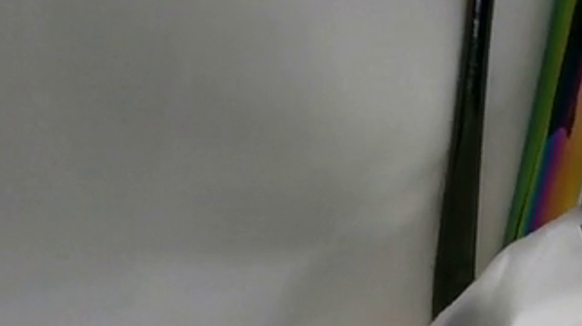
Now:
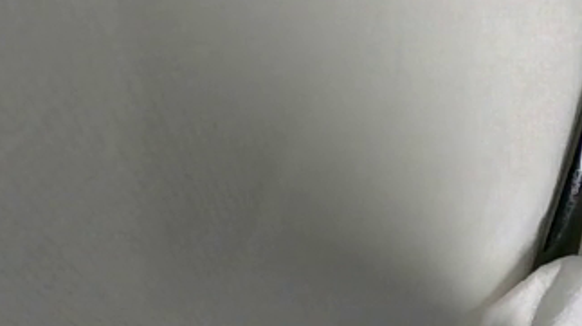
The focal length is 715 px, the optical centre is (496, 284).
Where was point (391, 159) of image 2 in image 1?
[305, 102]
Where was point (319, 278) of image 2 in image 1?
[259, 212]
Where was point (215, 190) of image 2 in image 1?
[154, 127]
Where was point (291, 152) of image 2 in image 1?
[214, 94]
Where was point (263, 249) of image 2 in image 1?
[204, 182]
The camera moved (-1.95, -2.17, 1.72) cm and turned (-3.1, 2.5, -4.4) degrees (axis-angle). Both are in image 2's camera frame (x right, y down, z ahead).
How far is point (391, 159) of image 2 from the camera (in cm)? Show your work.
Same point in image 1: (305, 102)
Lens distortion: small
Without the rotation = (305, 102) rotated by (3.1, -2.5, 4.4) degrees = (284, 42)
Disparity in y = 42 − 159 = -117 px
Pixels from centre = 42 − 284 = -242 px
Depth = (focal length × move down − pixels from centre × move ahead) ÷ disparity = (715 × (-2.17) − (-242) × 1.72) ÷ (-117) = (-1551.55 − (-416.24)) ÷ (-117) = -1135.31 ÷ (-117) = 9.7 cm
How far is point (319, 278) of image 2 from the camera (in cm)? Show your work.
Same point in image 1: (259, 212)
Lens distortion: small
Without the rotation = (259, 212) rotated by (3.1, -2.5, 4.4) degrees = (230, 152)
Disparity in y = 152 − 278 = -126 px
Pixels from centre = 152 − 284 = -132 px
Depth = (focal length × move down − pixels from centre × move ahead) ÷ disparity = (715 × (-2.17) − (-132) × 1.72) ÷ (-126) = (-1551.55 − (-227.04)) ÷ (-126) = -1324.51 ÷ (-126) = 10.5 cm
